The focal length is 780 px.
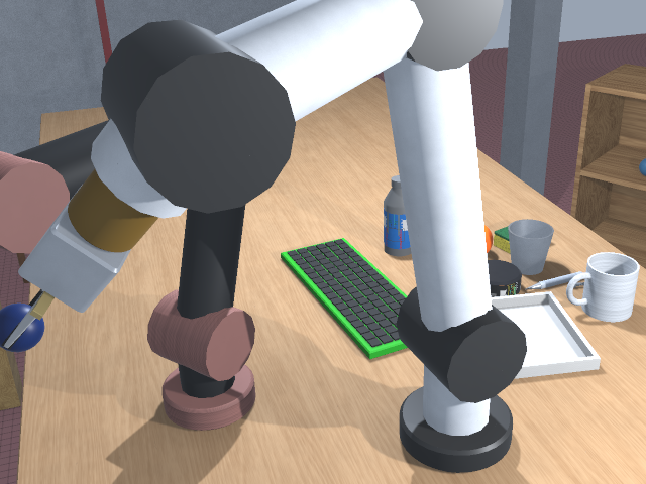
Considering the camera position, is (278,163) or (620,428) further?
(620,428)

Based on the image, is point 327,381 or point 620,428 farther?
point 327,381

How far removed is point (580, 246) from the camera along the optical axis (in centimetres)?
143.8

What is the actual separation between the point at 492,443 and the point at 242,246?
0.707 meters

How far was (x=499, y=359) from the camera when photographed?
2.895 feet

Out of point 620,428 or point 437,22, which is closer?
point 437,22

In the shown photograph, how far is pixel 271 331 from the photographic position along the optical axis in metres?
1.227

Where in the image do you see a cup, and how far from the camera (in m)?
[529,249], 1.319 m

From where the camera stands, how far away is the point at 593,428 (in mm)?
993

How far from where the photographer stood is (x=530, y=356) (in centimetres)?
113.3

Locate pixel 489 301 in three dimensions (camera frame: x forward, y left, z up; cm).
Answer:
(87.5, -18.8, -6.8)

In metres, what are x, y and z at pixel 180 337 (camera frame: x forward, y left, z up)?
(0.983, 0.179, -0.119)

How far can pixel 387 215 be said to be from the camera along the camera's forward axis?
1406 millimetres

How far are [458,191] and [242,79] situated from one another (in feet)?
1.112

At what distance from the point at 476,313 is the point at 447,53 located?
0.308 m

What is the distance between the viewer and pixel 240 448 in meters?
0.992

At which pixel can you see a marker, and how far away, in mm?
(553, 281), 1307 mm

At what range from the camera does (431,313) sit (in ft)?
2.864

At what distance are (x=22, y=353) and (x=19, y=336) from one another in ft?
6.803

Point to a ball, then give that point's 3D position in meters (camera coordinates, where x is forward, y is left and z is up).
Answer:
[10, 322], at (0.675, 0.265, -0.068)

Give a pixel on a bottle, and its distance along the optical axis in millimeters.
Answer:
(395, 222), 1401 millimeters
